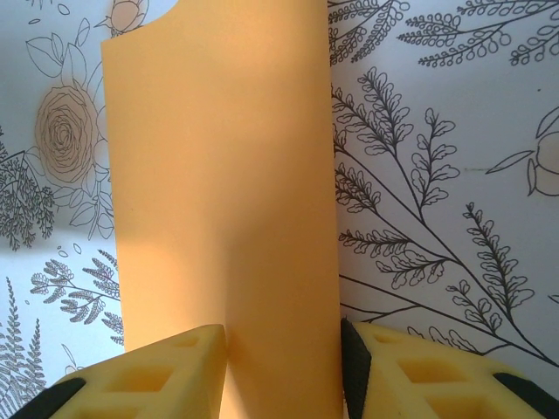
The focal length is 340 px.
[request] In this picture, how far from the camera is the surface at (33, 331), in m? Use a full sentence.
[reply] Measured from the camera, the surface at (33, 331) is 0.159 m away.
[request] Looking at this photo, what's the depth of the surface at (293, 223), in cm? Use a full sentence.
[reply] The estimated depth of the surface at (293, 223) from the camera is 8.8 cm.
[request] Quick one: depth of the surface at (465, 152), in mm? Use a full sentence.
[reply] The range from the camera to the surface at (465, 152) is 78 mm.
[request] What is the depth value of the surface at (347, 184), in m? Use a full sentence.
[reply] The z-distance from the camera to the surface at (347, 184) is 0.090 m.
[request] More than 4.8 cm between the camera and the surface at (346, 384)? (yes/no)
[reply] yes
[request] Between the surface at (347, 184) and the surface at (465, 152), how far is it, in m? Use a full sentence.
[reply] The segment joining the surface at (465, 152) and the surface at (347, 184) has a length of 0.029 m.
